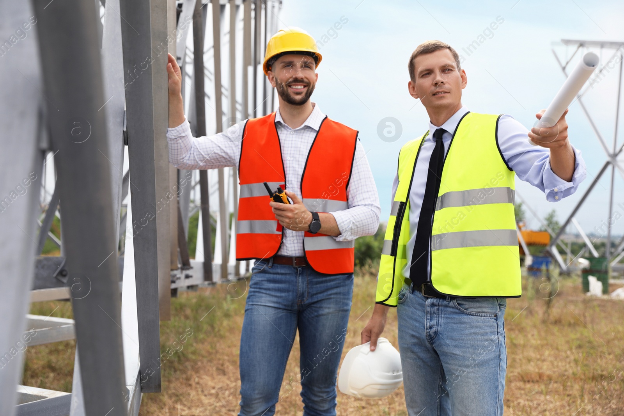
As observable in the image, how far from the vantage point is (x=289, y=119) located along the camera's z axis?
2961 mm

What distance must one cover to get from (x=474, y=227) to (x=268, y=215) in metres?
1.15

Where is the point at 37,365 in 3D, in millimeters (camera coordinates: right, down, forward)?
(-2903, 1667, 5289)

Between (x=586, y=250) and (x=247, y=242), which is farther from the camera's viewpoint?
(x=586, y=250)

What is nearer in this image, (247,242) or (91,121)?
(91,121)

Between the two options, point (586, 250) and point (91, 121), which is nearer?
point (91, 121)

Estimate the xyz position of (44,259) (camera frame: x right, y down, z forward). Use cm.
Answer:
(-249, 48, 466)

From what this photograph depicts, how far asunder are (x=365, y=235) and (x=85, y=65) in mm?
2249

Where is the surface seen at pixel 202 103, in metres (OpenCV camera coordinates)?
(-1.05, -1.01, 4.82)

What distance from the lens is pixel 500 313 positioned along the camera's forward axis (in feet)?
7.22

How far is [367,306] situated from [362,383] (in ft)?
17.9

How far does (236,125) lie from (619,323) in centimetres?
703

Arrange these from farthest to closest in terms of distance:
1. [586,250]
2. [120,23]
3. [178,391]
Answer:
[586,250], [178,391], [120,23]

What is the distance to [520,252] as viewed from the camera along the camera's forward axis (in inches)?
608

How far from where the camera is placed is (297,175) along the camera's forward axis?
2.89 meters

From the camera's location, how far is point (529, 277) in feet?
32.5

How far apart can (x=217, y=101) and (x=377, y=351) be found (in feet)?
11.8

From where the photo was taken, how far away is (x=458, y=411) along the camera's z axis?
2.16 metres

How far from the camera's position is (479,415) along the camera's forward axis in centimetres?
209

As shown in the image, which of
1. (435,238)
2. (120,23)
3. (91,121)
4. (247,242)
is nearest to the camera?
(91,121)

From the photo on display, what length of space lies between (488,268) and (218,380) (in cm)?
389

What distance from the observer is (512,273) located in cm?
217

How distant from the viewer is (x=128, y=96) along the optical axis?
75.2 inches
